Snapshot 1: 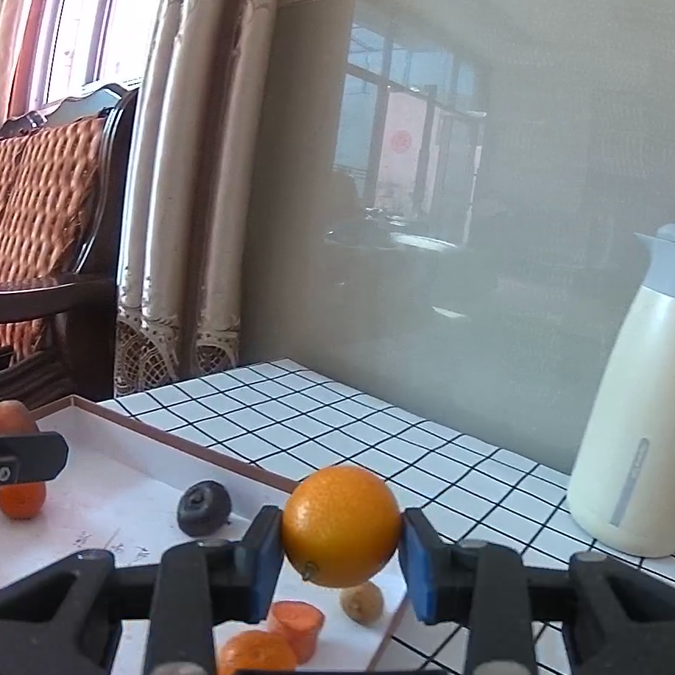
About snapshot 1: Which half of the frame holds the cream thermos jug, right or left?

right

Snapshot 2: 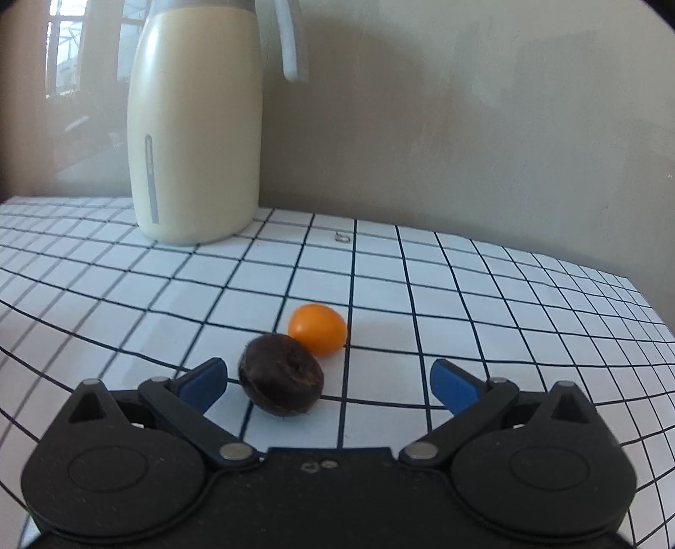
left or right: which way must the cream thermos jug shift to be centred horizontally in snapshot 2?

right

